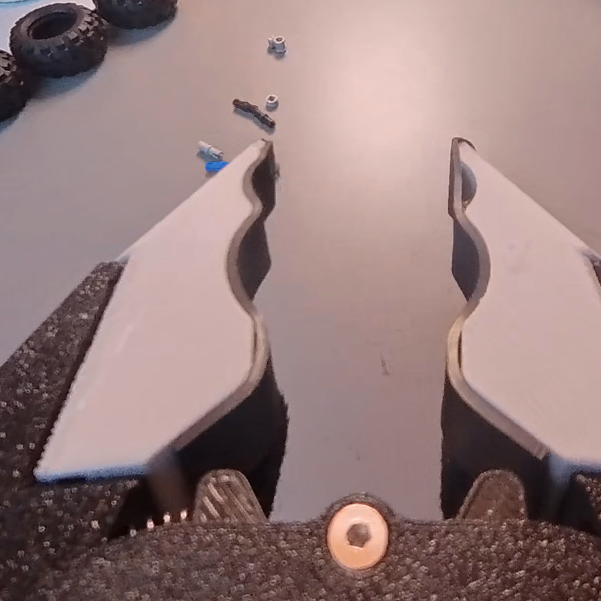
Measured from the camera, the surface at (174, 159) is 29.5 centimeters away.
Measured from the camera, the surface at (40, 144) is 31.5 centimeters away.
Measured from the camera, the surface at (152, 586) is 5.7 centimeters away.
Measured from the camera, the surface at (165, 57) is 33.8 centimeters away.
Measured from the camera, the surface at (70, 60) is 32.7 centimeters away.
